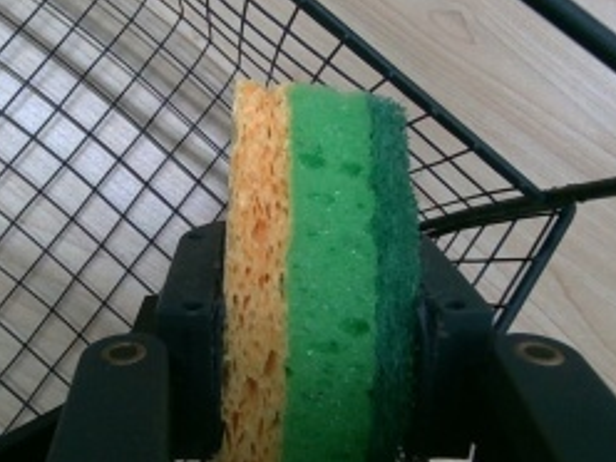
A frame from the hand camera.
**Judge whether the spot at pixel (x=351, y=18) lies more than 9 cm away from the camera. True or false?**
true

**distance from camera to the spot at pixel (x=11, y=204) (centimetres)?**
Roughly 16 cm.

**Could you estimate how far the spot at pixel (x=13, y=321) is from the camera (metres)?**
0.16 m.

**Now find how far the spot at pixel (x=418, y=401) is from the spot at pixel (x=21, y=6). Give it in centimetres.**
18 cm

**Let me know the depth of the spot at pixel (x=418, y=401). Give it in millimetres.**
Roughly 78 mm from the viewpoint.

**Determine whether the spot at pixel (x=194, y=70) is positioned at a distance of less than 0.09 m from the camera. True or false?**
false

